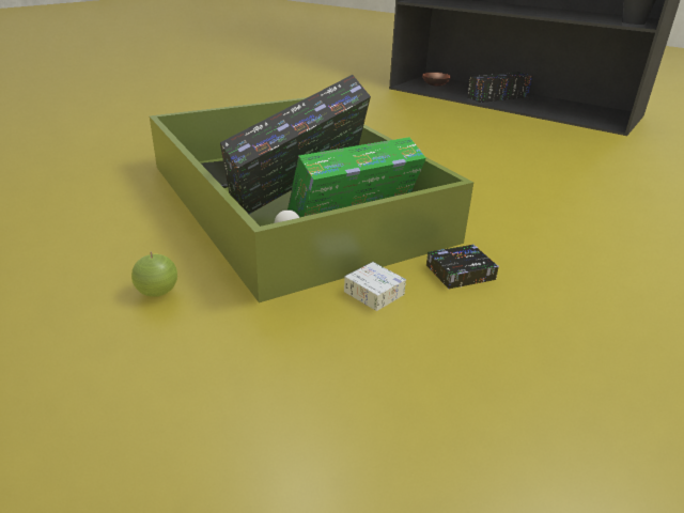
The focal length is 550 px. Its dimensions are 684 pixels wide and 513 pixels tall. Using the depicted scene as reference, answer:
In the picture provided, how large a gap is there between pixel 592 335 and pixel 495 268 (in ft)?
0.577

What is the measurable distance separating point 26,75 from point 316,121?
5.087 ft

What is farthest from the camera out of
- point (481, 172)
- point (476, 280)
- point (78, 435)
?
point (481, 172)

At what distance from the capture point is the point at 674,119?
5.724 feet

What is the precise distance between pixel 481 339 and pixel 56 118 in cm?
137.1

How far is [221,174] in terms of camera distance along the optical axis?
1.216m

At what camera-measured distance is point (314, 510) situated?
0.536 meters

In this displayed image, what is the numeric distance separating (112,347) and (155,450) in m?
0.194

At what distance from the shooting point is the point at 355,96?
0.964m

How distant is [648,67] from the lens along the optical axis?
4.872ft

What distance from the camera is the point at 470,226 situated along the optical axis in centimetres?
106.5

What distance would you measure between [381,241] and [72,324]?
47.2cm

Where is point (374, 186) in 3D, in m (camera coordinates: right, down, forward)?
(0.058, -0.125, 0.984)

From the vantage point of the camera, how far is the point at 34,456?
579 mm

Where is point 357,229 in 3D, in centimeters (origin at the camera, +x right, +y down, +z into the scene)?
(2.4, -4.2, 85.8)

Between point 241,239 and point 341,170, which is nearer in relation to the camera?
point 241,239

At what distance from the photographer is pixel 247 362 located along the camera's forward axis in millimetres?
713

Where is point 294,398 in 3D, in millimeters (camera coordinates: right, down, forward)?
(-57, 170, 662)

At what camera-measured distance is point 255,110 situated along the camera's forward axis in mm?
1313

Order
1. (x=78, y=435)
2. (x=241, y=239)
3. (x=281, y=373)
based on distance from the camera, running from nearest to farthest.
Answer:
(x=78, y=435) < (x=281, y=373) < (x=241, y=239)

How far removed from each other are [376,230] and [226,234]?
244 millimetres

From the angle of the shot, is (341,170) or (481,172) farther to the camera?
(481,172)

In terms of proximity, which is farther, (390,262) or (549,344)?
(390,262)
